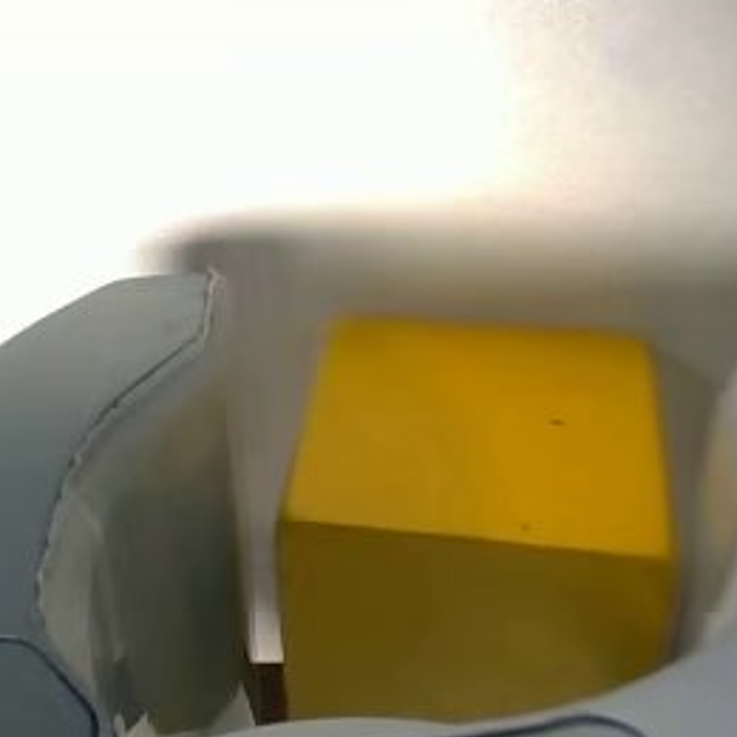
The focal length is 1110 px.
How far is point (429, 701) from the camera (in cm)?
12.4
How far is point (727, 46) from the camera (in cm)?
11.5
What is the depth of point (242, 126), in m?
0.133
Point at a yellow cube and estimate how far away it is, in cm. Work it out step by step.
Location: (474, 554)
Endpoints: (282, 520), (667, 520)
Apparent size = 667 − 282 = 385 px
Actual size ≈ 3.9 cm
Depth = focal length × actual size / apparent size = 1110 × 3.9 / 385 = 11.2 cm
